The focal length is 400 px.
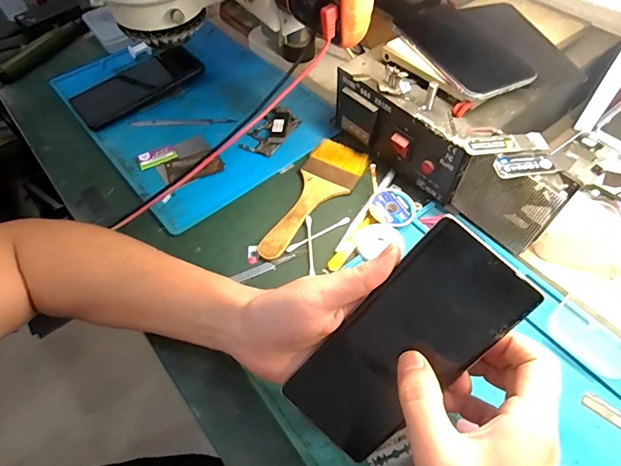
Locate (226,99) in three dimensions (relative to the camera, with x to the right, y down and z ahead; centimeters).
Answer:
(-11.2, -17.9, 53.0)

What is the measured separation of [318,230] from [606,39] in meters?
0.354

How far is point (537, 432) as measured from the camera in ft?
0.656

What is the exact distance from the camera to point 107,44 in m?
0.600

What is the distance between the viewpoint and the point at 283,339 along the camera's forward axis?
0.249 meters

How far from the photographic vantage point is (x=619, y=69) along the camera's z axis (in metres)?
0.397

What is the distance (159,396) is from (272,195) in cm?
85.9

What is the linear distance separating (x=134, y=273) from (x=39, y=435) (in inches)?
40.04

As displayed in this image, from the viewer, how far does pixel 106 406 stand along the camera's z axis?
105.7 centimetres

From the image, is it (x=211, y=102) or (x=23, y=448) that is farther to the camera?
(x=23, y=448)

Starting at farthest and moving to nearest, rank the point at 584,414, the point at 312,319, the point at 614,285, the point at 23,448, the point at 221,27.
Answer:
the point at 23,448 → the point at 221,27 → the point at 614,285 → the point at 584,414 → the point at 312,319

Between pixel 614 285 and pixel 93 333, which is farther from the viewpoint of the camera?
pixel 93 333

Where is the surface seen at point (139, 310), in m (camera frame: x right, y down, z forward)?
(-0.132, 0.059, 0.305)

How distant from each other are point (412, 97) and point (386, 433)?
0.942 feet

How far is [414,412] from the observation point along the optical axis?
8.18 inches

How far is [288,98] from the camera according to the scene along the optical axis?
0.506 metres

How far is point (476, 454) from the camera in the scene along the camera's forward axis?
0.639 feet

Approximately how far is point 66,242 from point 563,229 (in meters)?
0.436

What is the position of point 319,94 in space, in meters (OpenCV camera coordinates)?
(0.012, -0.178, 0.513)

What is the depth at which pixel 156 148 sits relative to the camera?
0.473 meters

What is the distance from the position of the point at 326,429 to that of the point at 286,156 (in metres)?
0.290

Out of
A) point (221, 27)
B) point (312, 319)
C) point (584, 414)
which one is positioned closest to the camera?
point (312, 319)

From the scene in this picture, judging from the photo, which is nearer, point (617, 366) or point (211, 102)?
point (617, 366)
